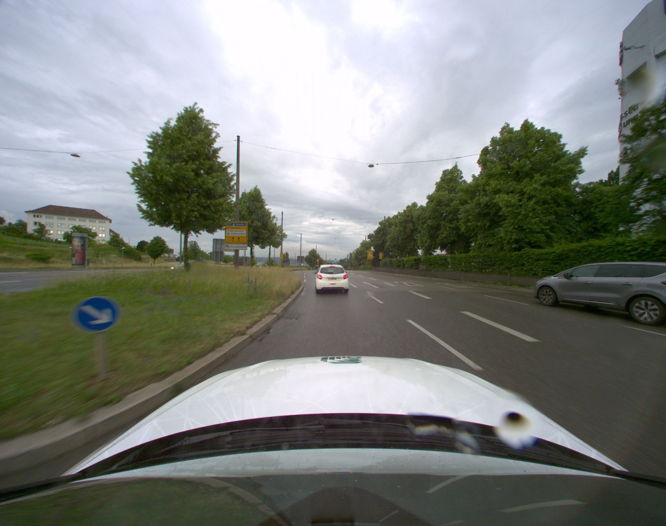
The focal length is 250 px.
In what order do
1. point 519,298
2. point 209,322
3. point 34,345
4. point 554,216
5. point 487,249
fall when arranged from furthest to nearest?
point 487,249 > point 554,216 > point 519,298 > point 209,322 > point 34,345

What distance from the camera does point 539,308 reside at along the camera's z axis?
876 cm

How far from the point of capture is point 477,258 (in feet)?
69.7

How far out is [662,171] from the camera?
1121cm

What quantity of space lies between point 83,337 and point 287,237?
3706 centimetres

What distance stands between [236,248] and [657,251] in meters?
24.4

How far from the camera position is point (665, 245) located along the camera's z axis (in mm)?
10904

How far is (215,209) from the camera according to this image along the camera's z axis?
13.8 meters

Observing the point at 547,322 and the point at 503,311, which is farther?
the point at 503,311

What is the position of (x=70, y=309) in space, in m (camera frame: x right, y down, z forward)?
(-6.86, 1.21, 6.39)

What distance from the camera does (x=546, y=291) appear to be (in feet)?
30.8

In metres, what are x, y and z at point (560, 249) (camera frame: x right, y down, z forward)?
(13.44, -0.73, 15.03)

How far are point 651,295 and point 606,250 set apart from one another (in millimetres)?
8644

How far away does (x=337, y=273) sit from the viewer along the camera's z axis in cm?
1213

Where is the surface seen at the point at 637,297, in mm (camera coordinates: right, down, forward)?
(7943, 927, 6593)

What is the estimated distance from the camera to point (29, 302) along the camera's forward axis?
7150 mm

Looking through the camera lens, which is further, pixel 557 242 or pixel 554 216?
pixel 554 216

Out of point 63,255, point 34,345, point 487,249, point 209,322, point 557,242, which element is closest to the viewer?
point 34,345

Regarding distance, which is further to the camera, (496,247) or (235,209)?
(496,247)

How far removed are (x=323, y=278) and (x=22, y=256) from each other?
7283 centimetres

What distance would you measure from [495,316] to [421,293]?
5719 mm

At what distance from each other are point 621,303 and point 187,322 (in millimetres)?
11343

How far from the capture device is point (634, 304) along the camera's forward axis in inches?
263
